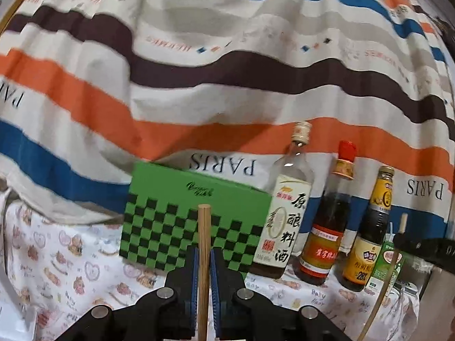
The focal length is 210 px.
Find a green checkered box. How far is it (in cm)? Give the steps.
Position in the image: (159, 228)
Opposite edges: (125, 209), (258, 239)
Apparent size = √((258 - 125)² + (239 - 209)²) = 136 px
True size ≈ 17.3 cm
Depth = focal length · true size / apparent size = 210 · 17.3 / 136 = 26.7 cm
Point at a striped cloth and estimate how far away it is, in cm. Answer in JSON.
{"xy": [197, 70], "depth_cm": 30.7}
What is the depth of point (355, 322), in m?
0.280
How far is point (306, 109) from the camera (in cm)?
33.4
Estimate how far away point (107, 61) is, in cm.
25.2
